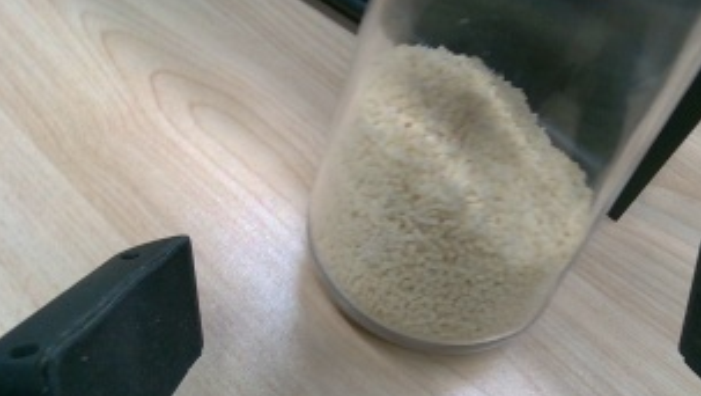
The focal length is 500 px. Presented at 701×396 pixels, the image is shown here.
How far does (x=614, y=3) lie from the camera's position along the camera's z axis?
8.2 centimetres

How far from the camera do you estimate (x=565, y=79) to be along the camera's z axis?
0.09 m

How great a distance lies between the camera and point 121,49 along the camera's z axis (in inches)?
7.76

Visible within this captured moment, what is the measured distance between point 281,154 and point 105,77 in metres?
0.07

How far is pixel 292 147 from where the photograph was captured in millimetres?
179

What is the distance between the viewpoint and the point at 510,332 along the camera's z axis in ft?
0.40

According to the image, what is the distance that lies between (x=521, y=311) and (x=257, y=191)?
3.48 inches

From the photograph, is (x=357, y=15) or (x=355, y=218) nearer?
(x=355, y=218)

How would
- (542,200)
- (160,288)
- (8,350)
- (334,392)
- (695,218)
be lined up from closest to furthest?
(8,350), (160,288), (542,200), (334,392), (695,218)

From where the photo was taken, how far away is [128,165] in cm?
16.0

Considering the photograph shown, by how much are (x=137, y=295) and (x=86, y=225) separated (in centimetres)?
8.1

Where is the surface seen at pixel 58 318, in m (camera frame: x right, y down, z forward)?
(-0.036, 0.015, 0.065)

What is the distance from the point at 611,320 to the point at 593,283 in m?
0.01

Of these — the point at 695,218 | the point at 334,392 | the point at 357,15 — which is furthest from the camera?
the point at 357,15

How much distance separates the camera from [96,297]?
0.07 metres

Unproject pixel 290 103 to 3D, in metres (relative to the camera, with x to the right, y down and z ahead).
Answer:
(-0.022, -0.036, 0.194)

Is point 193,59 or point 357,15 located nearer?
point 193,59

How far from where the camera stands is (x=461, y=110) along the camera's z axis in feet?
0.32

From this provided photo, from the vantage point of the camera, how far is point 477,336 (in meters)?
0.12

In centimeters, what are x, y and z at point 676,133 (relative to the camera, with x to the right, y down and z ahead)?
(10.8, -2.1, 15.7)

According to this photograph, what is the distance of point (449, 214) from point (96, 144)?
11.8 centimetres

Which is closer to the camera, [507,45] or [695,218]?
[507,45]

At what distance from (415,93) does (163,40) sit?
0.461ft
